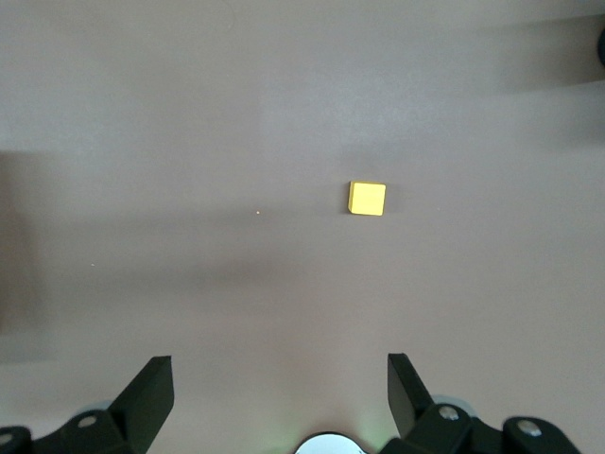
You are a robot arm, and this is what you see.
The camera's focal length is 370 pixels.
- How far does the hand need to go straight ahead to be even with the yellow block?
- 0.421 m
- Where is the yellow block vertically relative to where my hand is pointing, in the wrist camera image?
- 0.062 m up
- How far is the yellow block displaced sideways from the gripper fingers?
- 0.111 m right
